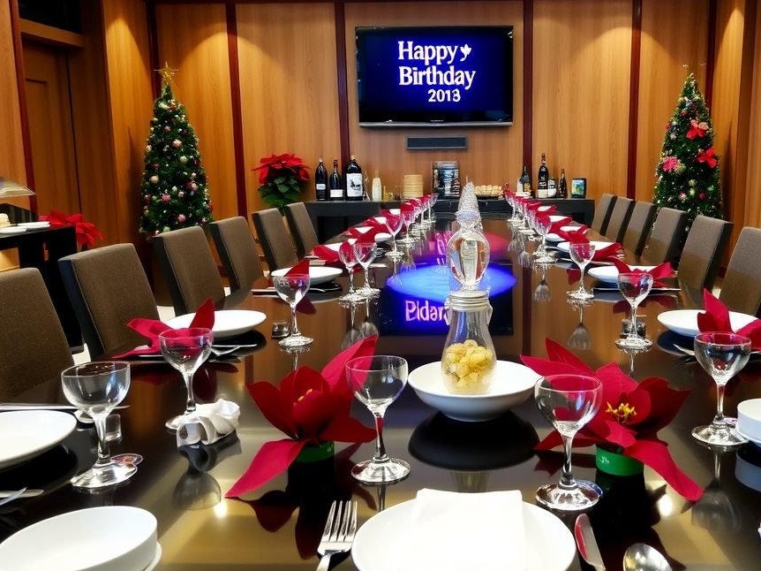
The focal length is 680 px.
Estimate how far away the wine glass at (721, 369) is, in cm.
101.0
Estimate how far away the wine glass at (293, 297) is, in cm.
155.2
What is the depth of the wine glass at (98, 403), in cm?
90.5
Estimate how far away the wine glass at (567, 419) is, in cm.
79.9
